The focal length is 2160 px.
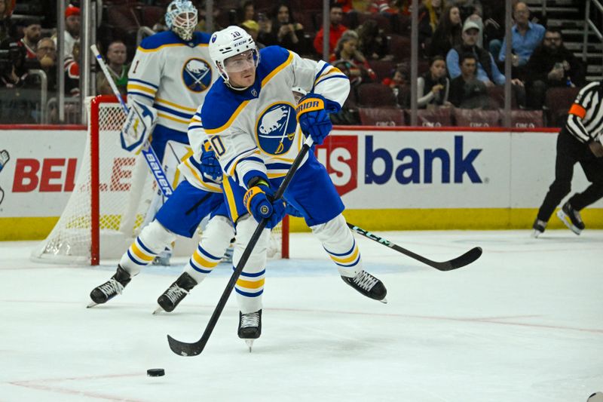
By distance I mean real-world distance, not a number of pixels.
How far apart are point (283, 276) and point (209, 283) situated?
2.50ft

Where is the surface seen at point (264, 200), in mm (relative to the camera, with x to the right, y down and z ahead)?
(-113, -2, 6695)

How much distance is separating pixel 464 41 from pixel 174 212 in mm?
8580

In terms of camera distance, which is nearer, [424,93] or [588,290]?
[588,290]

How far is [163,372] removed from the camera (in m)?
6.01

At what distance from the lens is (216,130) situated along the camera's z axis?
717 cm

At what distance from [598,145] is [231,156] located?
8.41 metres

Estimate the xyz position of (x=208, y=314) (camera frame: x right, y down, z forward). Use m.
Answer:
(-0.36, 0.44, 8.41)

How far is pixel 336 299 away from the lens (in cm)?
937

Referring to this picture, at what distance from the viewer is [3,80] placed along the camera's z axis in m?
14.2

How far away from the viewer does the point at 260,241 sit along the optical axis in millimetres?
7016

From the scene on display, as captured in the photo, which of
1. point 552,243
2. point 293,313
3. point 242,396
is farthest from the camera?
point 552,243

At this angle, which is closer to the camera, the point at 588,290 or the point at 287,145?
the point at 287,145

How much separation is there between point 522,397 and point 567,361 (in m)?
1.03

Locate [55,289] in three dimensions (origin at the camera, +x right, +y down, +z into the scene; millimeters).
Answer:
(-1123, 403, 9867)

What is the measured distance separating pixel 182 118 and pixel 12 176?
2811 millimetres

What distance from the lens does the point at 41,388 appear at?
5.67 meters

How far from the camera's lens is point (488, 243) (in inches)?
577

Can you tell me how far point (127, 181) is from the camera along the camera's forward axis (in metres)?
12.7

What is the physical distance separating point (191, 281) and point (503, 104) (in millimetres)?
9061

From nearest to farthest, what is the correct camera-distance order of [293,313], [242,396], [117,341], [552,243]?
[242,396], [117,341], [293,313], [552,243]

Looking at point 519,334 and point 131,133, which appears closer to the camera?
point 519,334

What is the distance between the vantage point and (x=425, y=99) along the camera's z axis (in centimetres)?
1664
